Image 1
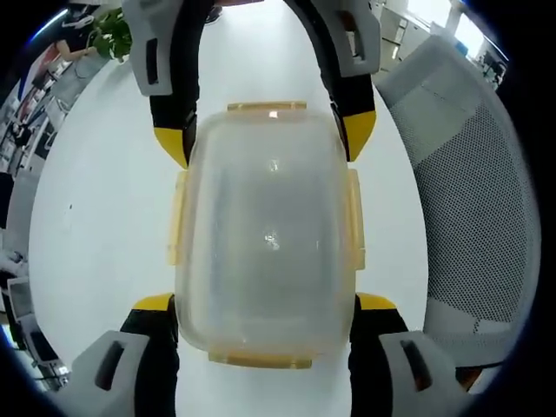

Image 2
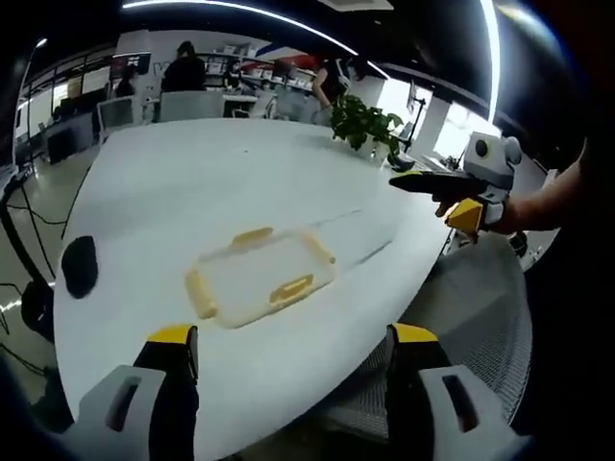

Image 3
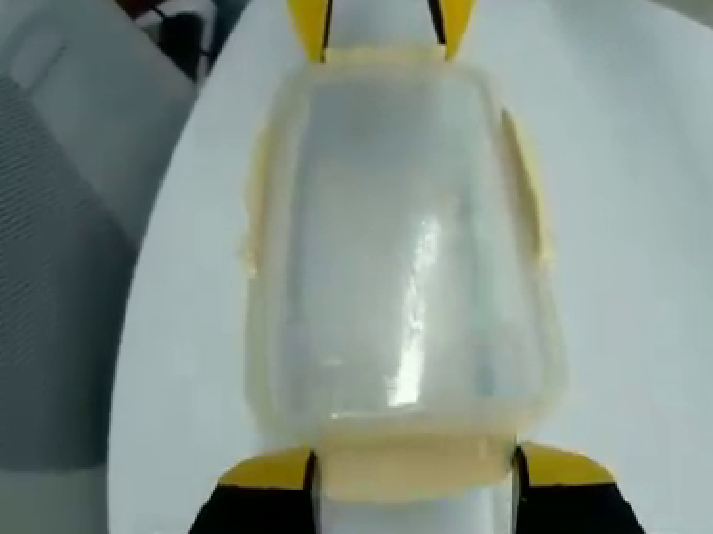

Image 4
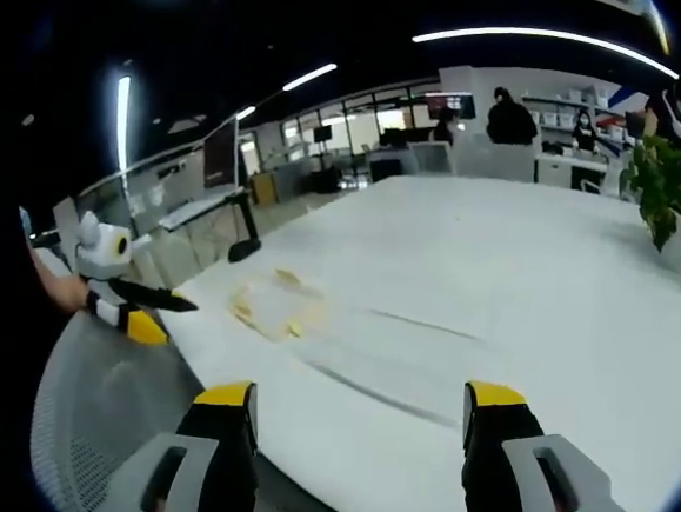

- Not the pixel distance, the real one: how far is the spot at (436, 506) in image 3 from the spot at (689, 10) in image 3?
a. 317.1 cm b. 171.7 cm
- a
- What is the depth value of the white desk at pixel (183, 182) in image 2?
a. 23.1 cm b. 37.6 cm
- b
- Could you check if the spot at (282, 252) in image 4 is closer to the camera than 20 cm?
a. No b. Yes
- a
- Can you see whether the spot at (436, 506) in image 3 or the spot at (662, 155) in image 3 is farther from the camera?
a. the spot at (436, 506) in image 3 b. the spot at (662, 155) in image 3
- b
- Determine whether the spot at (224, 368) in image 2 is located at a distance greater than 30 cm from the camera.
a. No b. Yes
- a
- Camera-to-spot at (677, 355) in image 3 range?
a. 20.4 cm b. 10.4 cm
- a
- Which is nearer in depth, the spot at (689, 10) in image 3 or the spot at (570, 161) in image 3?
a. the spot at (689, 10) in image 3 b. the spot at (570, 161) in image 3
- b
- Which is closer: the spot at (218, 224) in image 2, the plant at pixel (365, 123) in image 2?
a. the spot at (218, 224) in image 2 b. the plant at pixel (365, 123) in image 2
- a
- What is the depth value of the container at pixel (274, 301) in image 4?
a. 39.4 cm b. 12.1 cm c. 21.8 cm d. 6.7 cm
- a
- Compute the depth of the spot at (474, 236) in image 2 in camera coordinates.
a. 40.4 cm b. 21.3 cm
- b
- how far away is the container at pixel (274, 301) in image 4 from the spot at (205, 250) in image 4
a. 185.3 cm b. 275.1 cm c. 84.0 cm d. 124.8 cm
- c
